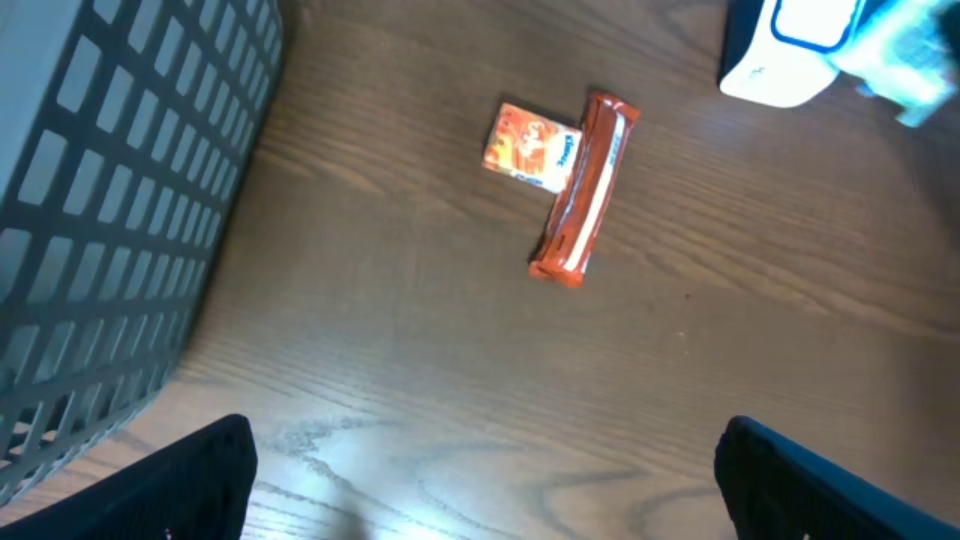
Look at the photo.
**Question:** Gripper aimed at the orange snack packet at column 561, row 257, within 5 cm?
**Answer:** No.

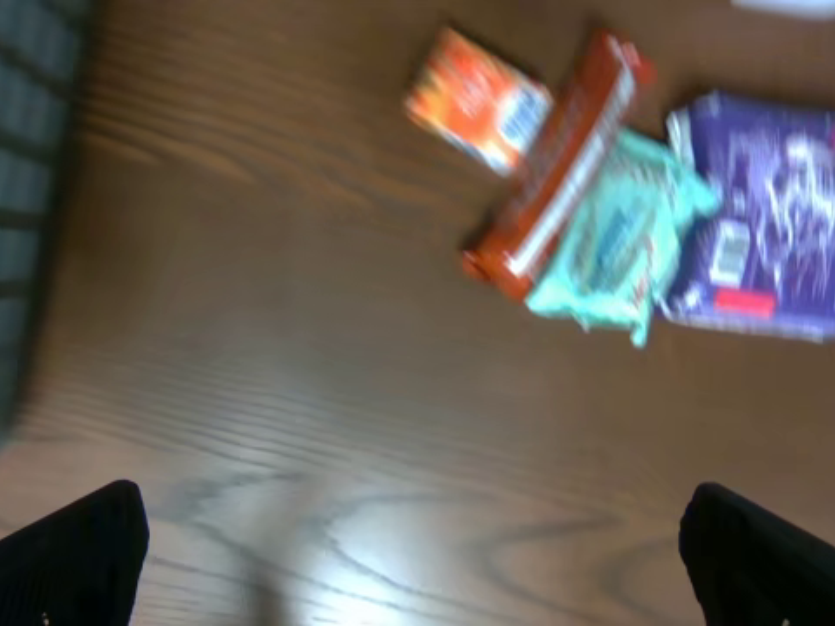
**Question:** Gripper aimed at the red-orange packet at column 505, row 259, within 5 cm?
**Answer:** No.

